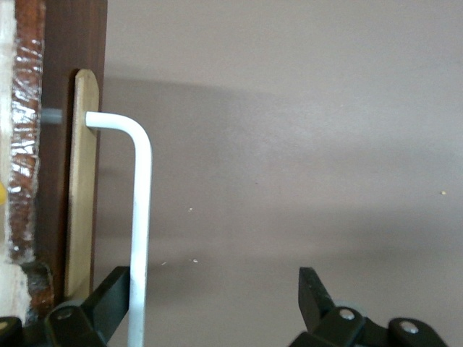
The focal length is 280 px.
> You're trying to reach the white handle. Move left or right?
left
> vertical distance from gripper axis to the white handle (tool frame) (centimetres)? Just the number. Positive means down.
-9.2
